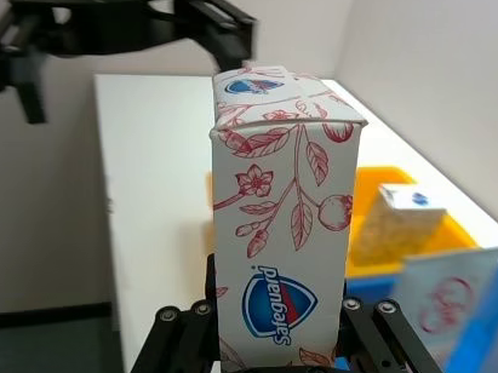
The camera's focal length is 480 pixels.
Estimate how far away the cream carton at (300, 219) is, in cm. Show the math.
Real size ≈ 3.8 cm
Edges: (212, 219), (350, 219)
Apparent size = 350 − 212 = 138 px
Depth = focal length × real size ÷ apparent size = 480 × 3.8 ÷ 138 = 13.2 cm
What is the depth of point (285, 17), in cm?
90.9
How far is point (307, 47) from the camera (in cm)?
95.4
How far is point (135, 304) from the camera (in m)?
0.430
